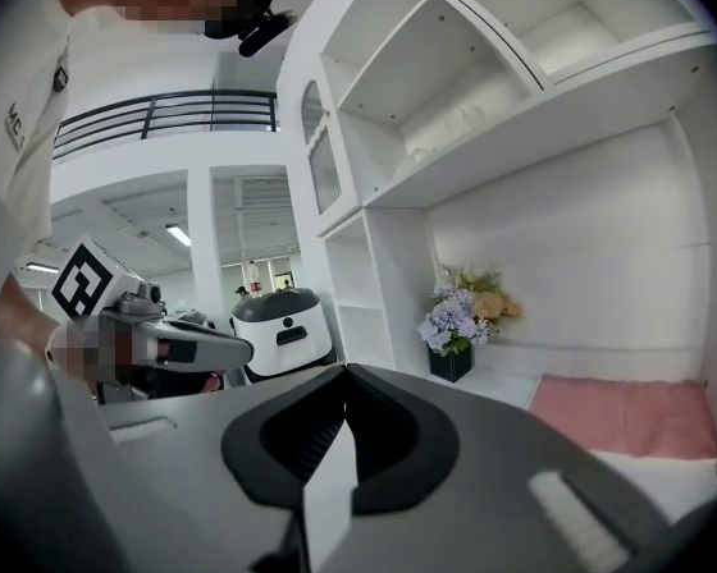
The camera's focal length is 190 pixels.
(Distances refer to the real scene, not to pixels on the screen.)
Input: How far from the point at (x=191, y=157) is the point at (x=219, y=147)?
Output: distance from the point at (x=219, y=147) to the point at (x=191, y=157) is roughly 0.33 metres
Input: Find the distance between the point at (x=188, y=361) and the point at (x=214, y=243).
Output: The distance from the point at (x=188, y=361) to the point at (x=214, y=243) is 1.97 metres.
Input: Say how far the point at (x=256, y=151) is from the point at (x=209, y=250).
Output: Between the point at (x=256, y=151) and the point at (x=209, y=250), the distance is 1.25 metres.
